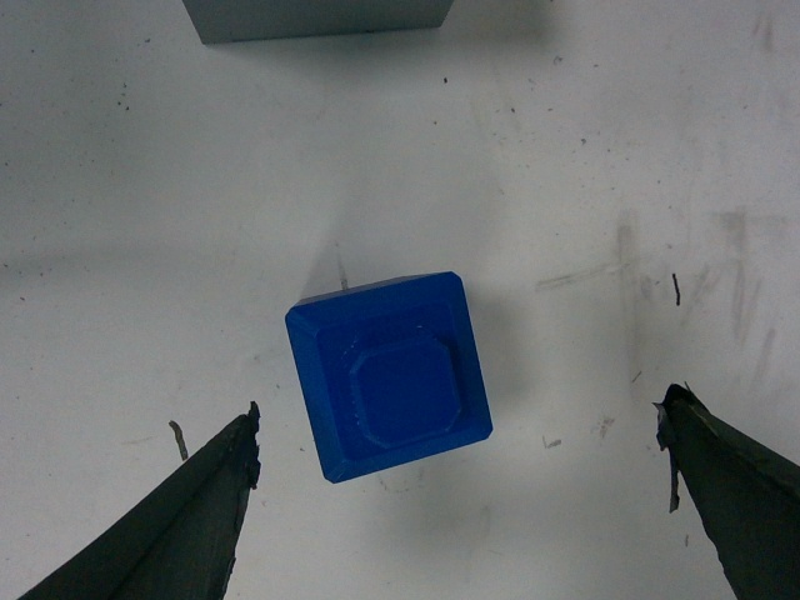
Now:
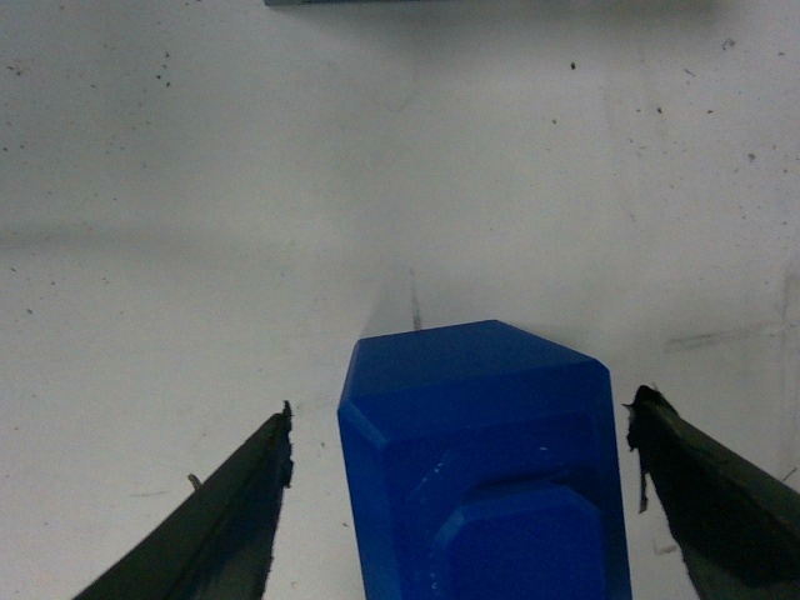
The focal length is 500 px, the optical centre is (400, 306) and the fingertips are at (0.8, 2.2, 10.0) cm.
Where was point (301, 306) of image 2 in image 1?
[251, 279]
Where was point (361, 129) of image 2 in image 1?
[287, 136]
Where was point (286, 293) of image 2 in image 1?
[239, 269]
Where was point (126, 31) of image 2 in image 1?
[89, 68]
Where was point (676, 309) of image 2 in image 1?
[541, 258]
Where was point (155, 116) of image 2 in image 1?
[118, 134]
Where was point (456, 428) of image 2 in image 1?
[362, 317]
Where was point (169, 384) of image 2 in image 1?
[148, 350]
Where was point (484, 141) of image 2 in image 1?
[383, 141]
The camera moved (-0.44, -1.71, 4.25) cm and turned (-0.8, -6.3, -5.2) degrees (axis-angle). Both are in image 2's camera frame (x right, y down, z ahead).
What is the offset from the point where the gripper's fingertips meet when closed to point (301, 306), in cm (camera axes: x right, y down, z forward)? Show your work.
In image 1: (251, 279)
Lens distortion: small
Without the rotation = (251, 279) rotated by (0.8, 6.3, 5.2) degrees = (312, 262)
Shift in y = 262 - 306 = -44 px
Pixels from centre = 262 - 306 = -44 px
Depth = (focal length · move down - pixels from centre · move ahead) / shift = (500 · (-1.71) - (-44) · 4.25) / (-44) = (-855 - (-187)) / (-44) = -668 / (-44) = 15.2 cm
Right of the camera = (x - centre x) · depth / focal length = (301 - 400) · 15.2 / 500 = -3.0 cm
Down from the camera = (y - centre y) · depth / focal length = (306 - 306) · 15.2 / 500 = 0.0 cm
Offset = (right, down, depth) - fingertips = (-3.0, 0.0, 15.2) - (0.8, 2.2, 10.0) = (-3.8, -2.2, 5.2) cm
Would the fingertips close on that exact spot? no
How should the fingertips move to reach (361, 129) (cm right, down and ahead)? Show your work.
In image 1: (287, 136)
Lens distortion: small
Without the rotation = (287, 136) rotated by (0.8, 6.3, 5.2) degrees = (359, 124)
Shift in y = 124 - 129 = -5 px, too small to triangulate
Depth ≈ 14.2 cm
Right of the camera = (x - centre x) · depth / focal length = (361 - 400) · 14.2 / 500 = -1.1 cm
Down from the camera = (y - centre y) · depth / focal length = (129 - 306) · 14.2 / 500 = -5.0 cm
Offset = (right, down, depth) - fingertips = (-1.1, -5.0, 14.2) - (0.8, 2.2, 10.0) = (-1.9, -7.2, 4.2) cm
Would the fingertips close on that exact spot? no
